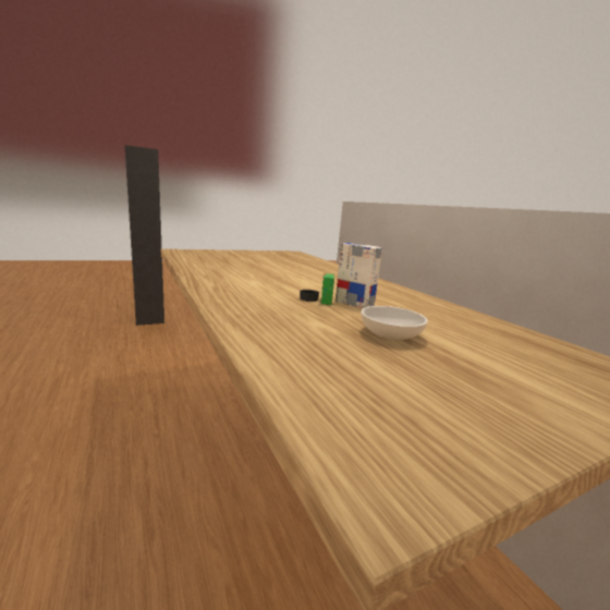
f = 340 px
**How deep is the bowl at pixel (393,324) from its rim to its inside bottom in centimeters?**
2.9 centimeters

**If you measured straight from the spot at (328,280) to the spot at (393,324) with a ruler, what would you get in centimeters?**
16.5 centimeters

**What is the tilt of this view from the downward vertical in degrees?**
74°

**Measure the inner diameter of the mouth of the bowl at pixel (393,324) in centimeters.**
9.8 centimeters

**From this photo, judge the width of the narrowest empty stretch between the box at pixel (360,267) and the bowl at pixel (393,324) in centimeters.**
8.1 centimeters

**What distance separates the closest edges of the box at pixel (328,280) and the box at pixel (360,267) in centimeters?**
0.7 centimeters

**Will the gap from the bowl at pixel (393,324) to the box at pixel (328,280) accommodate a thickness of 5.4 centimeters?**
Yes

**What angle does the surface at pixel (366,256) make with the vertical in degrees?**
0°

